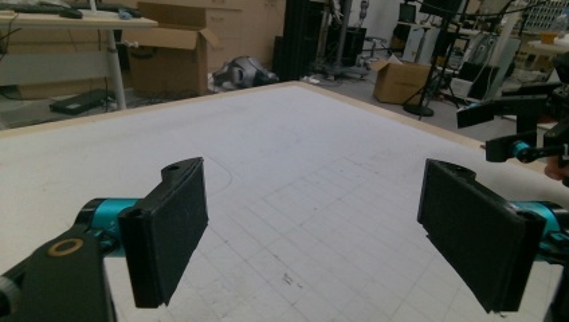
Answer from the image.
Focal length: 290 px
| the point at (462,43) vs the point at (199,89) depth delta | 1.12 m |
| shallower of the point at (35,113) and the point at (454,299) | the point at (454,299) |
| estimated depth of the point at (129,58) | 2.12 m |
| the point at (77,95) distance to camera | 2.03 m |
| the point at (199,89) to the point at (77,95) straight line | 0.84 m |
